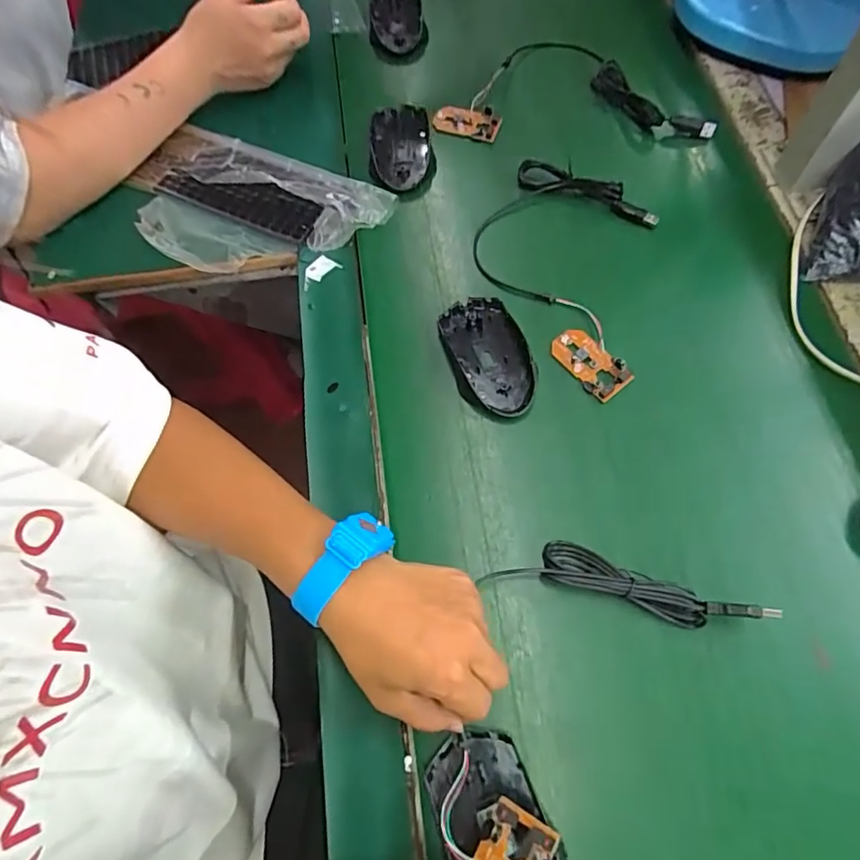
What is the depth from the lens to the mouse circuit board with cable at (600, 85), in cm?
57.9
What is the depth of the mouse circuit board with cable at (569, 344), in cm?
48.0
